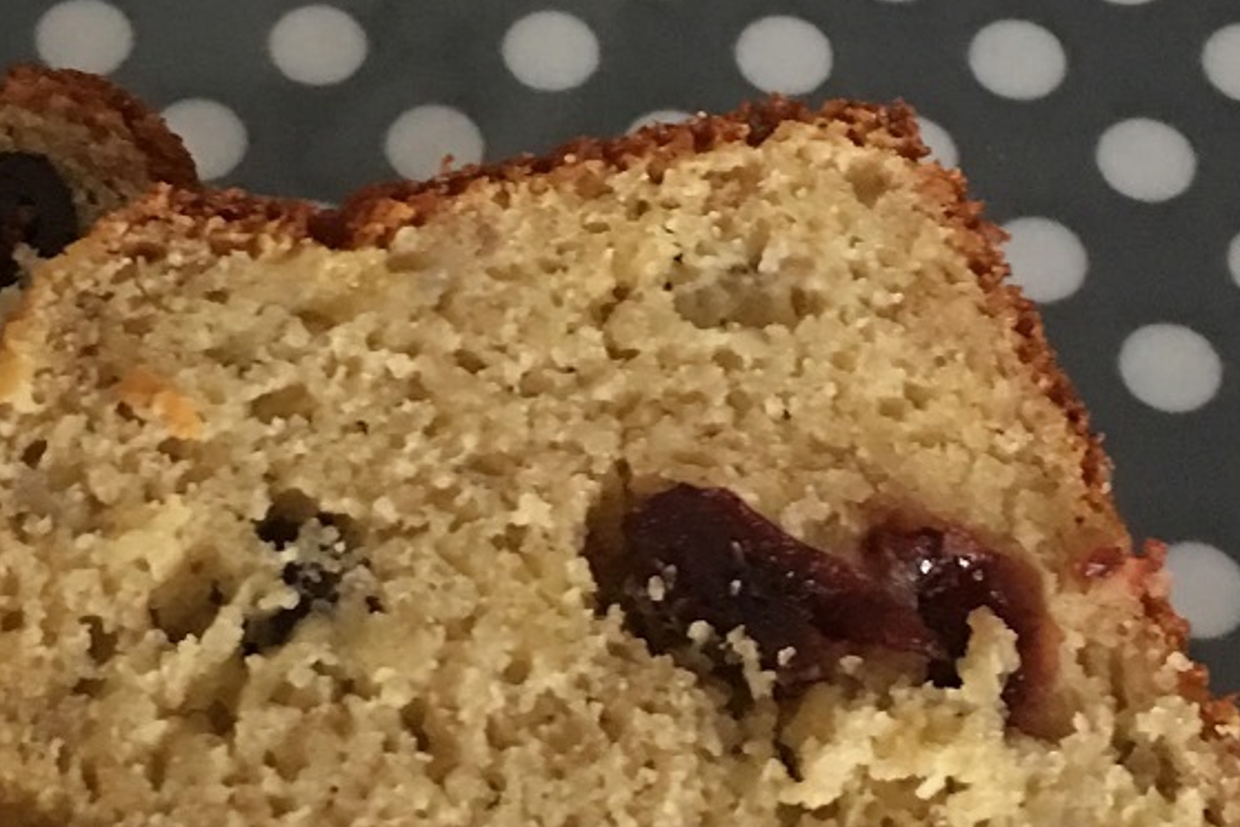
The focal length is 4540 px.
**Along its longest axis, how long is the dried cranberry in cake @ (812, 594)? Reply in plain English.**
close to 2.6 centimetres

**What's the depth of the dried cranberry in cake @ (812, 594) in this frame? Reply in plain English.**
It's about 26.1 centimetres away.

